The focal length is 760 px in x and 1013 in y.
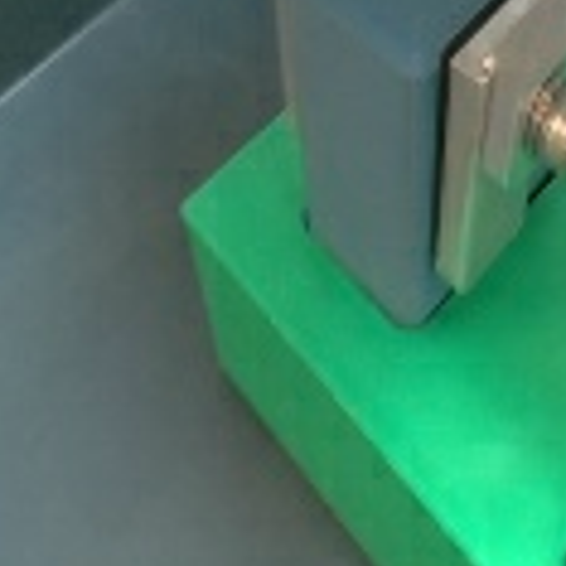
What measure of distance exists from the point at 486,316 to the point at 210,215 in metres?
0.062

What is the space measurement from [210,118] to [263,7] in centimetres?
4.5

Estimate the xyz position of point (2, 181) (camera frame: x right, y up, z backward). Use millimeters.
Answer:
(-90, 24, -254)

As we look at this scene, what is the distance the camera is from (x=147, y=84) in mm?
269

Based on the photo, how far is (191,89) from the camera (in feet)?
0.870

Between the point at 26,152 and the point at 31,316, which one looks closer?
the point at 31,316

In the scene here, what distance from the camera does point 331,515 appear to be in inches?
7.41

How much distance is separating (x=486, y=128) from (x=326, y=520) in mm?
100

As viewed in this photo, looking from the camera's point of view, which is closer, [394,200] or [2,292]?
[394,200]

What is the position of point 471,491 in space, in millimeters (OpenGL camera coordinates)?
(34, -28, -134)

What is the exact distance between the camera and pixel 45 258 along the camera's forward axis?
0.237 m

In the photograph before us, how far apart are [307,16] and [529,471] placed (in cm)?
7.2

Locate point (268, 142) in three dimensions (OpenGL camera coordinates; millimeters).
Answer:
(-3, 24, -176)

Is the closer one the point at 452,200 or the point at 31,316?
the point at 452,200

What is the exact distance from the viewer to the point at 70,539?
7.65 inches

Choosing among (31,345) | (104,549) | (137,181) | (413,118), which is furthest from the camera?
(137,181)

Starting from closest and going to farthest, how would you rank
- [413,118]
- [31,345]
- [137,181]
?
[413,118] → [31,345] → [137,181]

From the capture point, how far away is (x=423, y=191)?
0.406 feet

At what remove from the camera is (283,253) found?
162mm

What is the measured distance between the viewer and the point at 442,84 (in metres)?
0.112

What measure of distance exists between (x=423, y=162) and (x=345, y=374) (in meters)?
0.041

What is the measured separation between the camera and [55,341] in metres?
0.223
